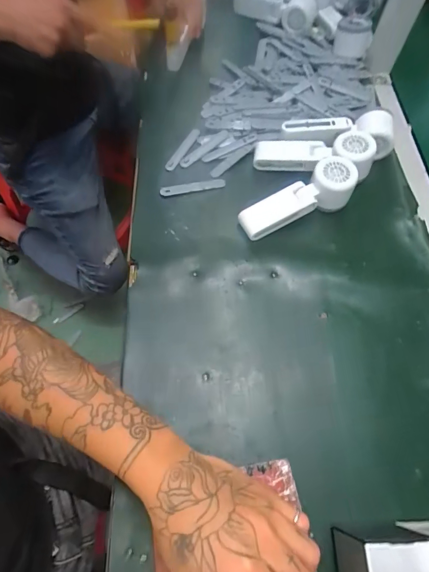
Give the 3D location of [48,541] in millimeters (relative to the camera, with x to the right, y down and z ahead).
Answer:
(-195, 301, 421)

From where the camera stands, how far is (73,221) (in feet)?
2.688

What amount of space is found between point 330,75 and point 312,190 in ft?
0.945

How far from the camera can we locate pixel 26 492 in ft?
1.331

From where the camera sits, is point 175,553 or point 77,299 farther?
point 77,299

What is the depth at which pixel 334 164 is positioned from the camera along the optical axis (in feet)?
1.574

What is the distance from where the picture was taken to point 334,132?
53.2cm

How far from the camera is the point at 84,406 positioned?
0.314 metres

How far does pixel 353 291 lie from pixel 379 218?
129 millimetres

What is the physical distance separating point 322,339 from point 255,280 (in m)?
0.108

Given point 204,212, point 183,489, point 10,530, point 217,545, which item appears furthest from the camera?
point 204,212

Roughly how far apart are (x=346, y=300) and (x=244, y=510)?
275 mm

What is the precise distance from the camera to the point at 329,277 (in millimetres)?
460

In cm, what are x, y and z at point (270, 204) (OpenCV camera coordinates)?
(7.4, -10.8, 47.6)

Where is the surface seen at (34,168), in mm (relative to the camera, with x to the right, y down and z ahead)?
(-393, -258, 784)

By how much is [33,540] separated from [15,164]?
701 millimetres

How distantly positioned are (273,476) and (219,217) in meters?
0.324

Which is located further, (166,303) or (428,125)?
(428,125)

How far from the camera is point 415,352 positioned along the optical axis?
1.396ft

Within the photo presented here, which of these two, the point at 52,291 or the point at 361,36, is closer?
the point at 361,36

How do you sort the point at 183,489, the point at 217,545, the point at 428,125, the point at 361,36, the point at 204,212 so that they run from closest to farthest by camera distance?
the point at 217,545 → the point at 183,489 → the point at 204,212 → the point at 361,36 → the point at 428,125

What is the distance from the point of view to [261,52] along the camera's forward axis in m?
0.668

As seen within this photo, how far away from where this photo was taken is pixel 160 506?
27.5 cm
